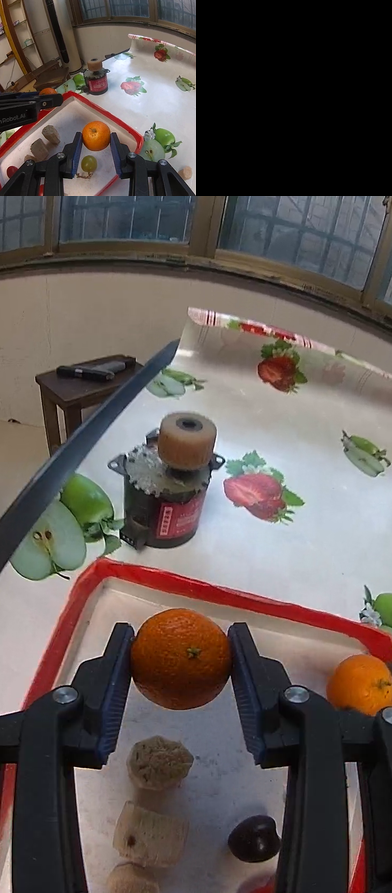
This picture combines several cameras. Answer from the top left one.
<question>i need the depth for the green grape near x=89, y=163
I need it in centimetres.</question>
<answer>about 13.5 centimetres</answer>
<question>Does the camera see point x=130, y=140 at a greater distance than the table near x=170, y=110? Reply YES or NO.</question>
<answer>NO</answer>
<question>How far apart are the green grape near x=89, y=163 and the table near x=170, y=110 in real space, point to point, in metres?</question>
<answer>about 0.211 metres</answer>
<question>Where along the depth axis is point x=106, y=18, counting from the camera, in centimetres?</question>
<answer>about 126.0 centimetres</answer>
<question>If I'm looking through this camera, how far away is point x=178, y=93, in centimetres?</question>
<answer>about 24.1 centimetres</answer>
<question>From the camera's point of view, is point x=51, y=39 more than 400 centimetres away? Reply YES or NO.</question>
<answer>NO</answer>
